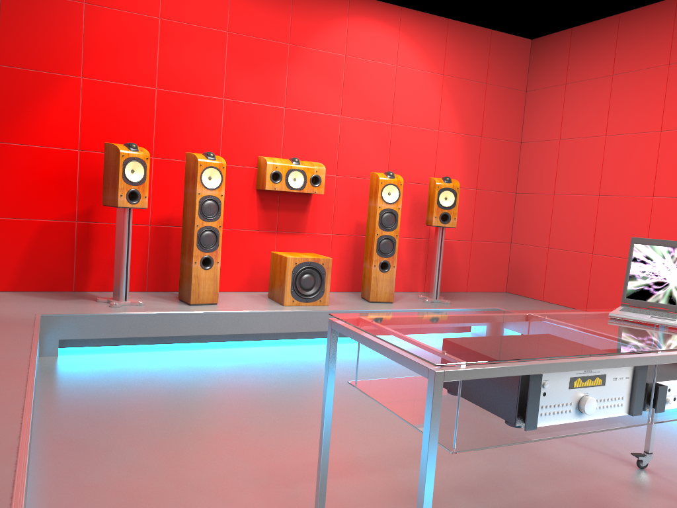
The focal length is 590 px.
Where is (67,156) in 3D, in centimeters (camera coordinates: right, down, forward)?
(-188, -68, 407)

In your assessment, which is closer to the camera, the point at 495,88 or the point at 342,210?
the point at 342,210

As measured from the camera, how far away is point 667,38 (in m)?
4.45

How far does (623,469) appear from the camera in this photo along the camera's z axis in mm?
2458

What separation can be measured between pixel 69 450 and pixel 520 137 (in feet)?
16.2

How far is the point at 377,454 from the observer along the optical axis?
7.95 ft

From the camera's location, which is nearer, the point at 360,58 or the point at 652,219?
the point at 652,219

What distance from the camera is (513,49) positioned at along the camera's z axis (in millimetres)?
5648

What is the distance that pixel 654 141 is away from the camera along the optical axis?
4527mm

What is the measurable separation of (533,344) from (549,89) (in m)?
4.59

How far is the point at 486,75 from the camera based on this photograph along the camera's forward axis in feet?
18.2

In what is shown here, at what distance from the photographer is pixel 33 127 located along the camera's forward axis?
3.96 m

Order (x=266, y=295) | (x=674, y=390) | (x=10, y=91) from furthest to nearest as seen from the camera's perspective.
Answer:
(x=266, y=295) → (x=10, y=91) → (x=674, y=390)

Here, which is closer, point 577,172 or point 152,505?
point 152,505

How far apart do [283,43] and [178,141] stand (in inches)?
45.4

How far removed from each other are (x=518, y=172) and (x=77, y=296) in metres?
4.17

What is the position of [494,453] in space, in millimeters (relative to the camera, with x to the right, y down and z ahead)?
(671, 859, 2527)

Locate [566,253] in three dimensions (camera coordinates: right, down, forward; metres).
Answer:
(2.05, 0.00, 5.27)

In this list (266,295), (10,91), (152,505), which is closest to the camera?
(152,505)

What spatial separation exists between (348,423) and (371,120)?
3038 mm

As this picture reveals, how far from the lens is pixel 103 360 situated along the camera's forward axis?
11.3ft

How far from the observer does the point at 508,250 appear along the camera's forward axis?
590 centimetres

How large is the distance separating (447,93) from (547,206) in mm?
1401
